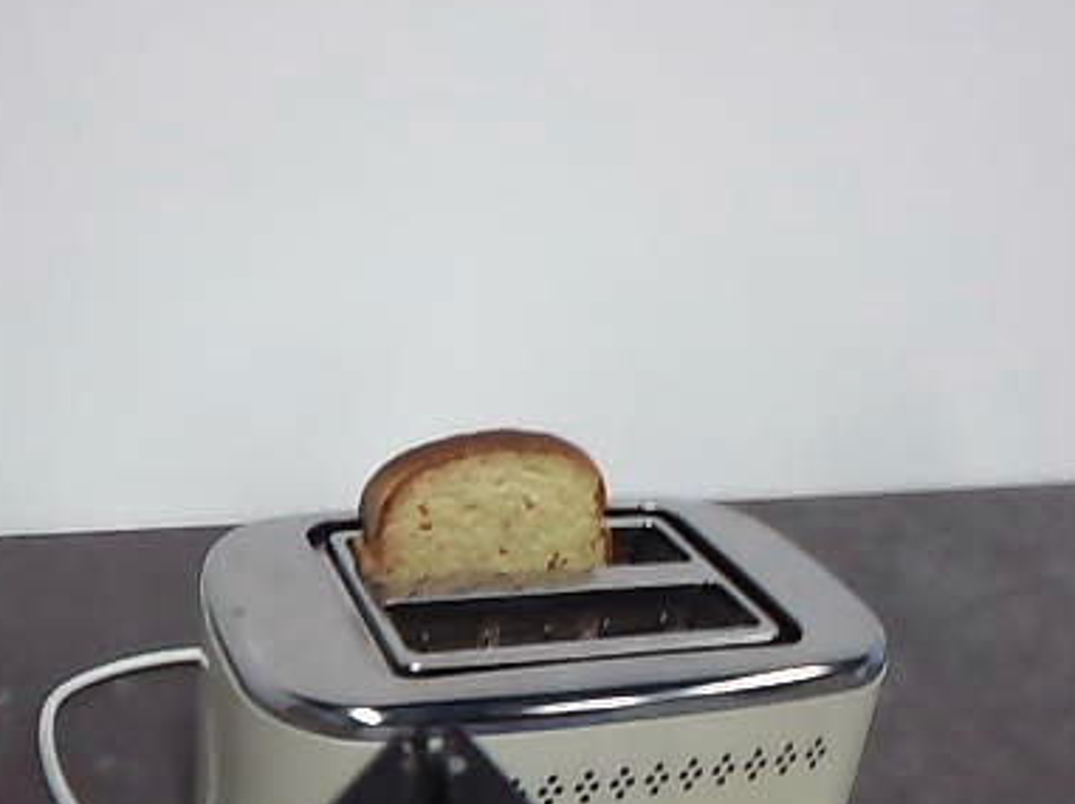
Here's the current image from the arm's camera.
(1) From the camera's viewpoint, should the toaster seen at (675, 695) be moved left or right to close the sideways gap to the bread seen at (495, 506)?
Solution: left
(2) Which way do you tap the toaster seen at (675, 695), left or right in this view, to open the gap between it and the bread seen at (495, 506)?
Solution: right
